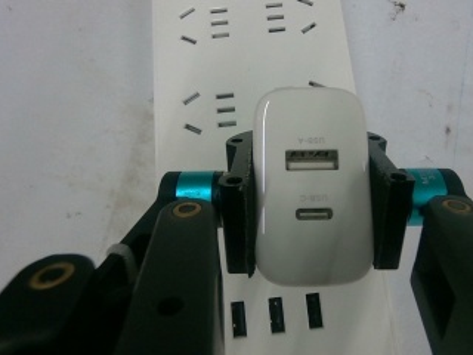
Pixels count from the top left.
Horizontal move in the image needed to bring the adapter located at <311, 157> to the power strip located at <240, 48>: left.
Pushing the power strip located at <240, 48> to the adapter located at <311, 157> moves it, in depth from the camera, closer
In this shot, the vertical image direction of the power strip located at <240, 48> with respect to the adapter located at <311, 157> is up.
